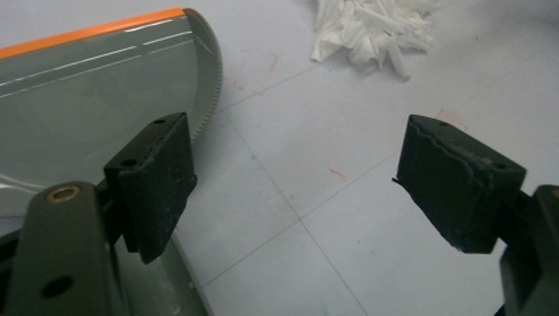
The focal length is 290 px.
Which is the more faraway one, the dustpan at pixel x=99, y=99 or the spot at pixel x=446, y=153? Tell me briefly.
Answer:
The dustpan at pixel x=99, y=99, I'd say.
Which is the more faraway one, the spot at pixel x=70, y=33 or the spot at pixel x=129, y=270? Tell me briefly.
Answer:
The spot at pixel x=70, y=33, I'd say.
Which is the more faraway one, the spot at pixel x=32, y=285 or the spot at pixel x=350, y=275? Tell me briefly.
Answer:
The spot at pixel x=350, y=275, I'd say.
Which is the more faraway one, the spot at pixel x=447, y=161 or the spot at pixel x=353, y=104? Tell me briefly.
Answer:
The spot at pixel x=353, y=104, I'd say.
